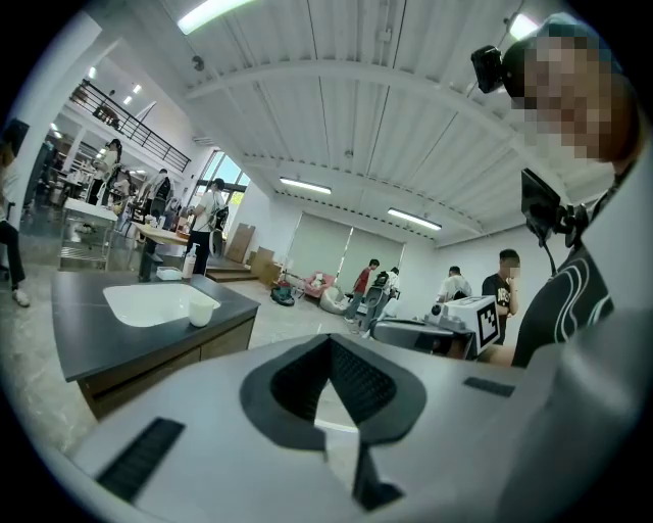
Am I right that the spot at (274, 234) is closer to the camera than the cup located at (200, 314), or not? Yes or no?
No.
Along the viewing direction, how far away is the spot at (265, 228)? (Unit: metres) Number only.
4.14
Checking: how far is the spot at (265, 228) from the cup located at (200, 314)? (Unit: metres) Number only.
4.17
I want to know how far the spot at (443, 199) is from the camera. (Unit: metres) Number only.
2.26
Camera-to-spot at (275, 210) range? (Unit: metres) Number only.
4.20
